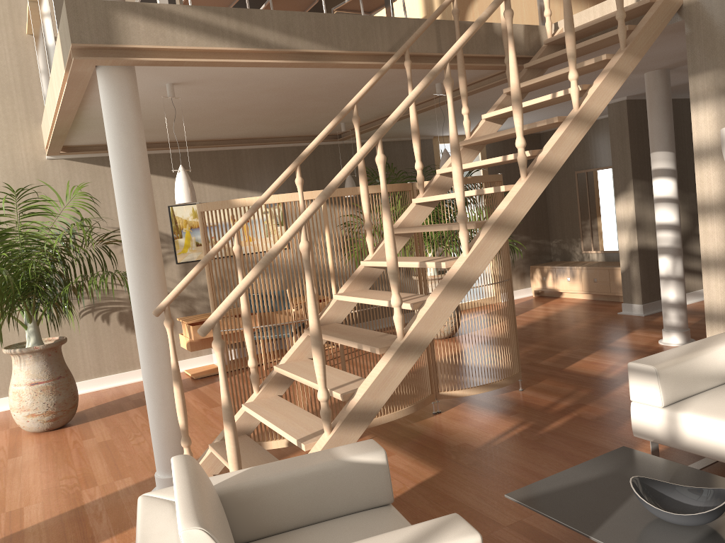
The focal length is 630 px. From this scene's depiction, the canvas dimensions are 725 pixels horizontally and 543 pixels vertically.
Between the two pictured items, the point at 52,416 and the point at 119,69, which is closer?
the point at 119,69

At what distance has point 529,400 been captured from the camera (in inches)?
178

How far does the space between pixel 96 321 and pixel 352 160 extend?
4690 mm

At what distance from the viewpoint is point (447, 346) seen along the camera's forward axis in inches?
259

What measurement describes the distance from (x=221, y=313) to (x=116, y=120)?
1.55 m

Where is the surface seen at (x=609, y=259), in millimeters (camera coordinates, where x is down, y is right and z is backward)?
(-160, 3374, -8586)

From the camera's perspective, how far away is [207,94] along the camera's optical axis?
4.64 m

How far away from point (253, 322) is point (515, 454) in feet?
11.6

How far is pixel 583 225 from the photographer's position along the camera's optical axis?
8857 millimetres

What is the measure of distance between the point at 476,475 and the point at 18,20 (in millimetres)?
5914

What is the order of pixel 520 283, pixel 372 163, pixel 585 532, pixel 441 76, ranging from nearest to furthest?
pixel 585 532, pixel 441 76, pixel 372 163, pixel 520 283

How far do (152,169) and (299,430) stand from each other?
15.2 ft

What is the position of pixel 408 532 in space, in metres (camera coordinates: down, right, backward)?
(0.72, 0.13, -1.72)

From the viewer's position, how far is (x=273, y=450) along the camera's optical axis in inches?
162

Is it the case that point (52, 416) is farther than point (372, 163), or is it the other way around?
point (372, 163)

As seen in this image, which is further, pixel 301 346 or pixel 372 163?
pixel 372 163

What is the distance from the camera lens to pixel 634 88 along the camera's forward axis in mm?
6262

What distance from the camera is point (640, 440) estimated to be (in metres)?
3.59

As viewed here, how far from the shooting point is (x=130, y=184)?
3409 mm

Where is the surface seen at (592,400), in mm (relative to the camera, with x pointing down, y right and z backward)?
(897, 1600, -4360)

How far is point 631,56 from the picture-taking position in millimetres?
3552

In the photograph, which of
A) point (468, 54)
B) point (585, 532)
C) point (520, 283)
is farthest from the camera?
point (520, 283)

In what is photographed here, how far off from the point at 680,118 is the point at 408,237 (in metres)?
4.93
